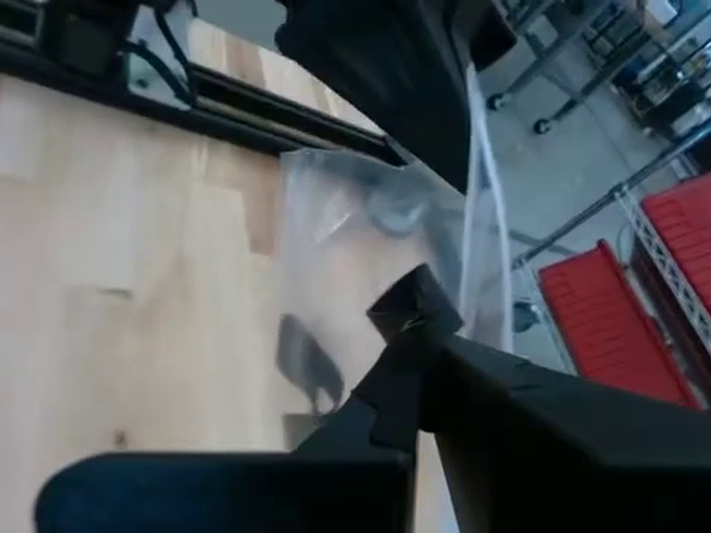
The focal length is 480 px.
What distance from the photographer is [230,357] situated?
33.3 centimetres

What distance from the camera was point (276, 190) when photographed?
1.498ft

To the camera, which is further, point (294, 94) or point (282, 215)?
point (294, 94)

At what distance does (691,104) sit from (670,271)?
142.07 inches

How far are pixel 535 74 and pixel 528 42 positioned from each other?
296mm

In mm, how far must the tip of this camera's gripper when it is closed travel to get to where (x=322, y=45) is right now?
109

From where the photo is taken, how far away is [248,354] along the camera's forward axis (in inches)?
13.48

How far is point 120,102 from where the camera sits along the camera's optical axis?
0.396 metres

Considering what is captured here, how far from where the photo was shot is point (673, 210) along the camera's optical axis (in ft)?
3.695

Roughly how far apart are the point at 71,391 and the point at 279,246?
0.196 m

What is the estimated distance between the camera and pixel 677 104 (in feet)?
12.514

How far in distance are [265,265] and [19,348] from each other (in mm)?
178

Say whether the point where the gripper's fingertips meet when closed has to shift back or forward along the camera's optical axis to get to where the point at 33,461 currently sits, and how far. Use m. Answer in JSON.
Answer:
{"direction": "forward", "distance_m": 0.133}

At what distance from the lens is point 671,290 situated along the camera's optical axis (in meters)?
1.054

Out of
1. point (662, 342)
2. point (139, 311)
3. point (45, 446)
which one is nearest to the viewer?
point (45, 446)

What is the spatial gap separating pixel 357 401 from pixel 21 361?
0.265 metres

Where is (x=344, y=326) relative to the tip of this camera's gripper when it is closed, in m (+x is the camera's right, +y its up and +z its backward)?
(-0.023, -0.032, -0.303)

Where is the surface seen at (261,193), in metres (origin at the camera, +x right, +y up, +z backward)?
(-0.086, 0.067, -0.442)

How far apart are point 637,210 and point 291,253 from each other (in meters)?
1.067

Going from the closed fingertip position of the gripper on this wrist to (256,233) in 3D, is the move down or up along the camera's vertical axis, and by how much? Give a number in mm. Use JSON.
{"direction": "up", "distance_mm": 47}

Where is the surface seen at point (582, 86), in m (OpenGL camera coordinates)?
(1.655, 1.311, -3.426)

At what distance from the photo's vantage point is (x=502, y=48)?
236 millimetres

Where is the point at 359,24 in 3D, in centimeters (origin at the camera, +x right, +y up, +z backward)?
(0.1, 8.0, -15.8)

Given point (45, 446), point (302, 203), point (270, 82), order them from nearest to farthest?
point (45, 446)
point (302, 203)
point (270, 82)

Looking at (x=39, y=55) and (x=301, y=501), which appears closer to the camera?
(x=301, y=501)

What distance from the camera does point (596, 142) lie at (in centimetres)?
416.1

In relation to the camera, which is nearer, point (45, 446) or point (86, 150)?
point (45, 446)
